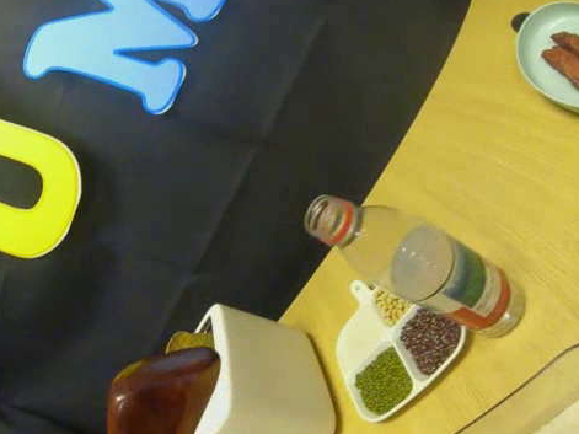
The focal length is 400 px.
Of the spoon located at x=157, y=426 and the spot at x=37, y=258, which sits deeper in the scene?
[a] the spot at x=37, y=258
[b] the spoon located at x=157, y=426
a

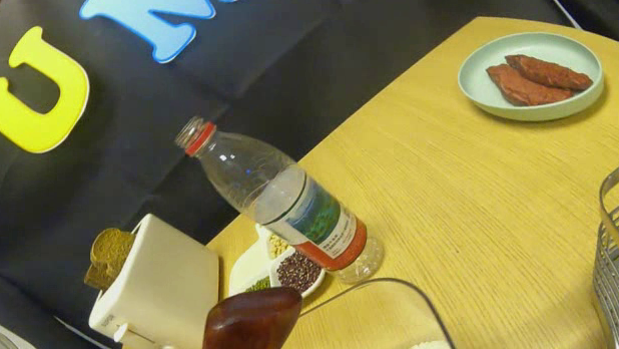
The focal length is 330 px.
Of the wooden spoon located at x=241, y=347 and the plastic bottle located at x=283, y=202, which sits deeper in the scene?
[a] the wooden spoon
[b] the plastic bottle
b

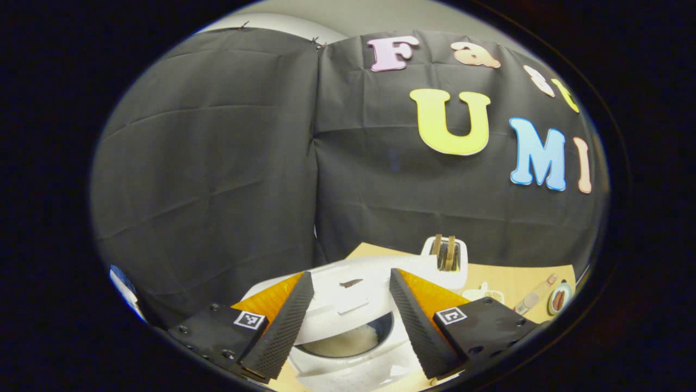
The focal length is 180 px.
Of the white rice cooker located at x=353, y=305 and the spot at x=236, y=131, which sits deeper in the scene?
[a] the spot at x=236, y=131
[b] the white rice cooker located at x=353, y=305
a

